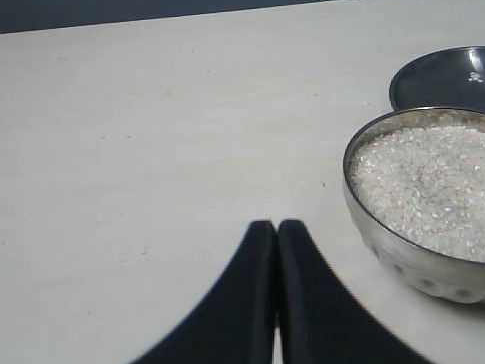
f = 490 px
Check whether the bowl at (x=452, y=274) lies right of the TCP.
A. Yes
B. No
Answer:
A
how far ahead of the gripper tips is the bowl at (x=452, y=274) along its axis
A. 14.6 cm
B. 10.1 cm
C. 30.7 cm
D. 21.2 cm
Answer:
B
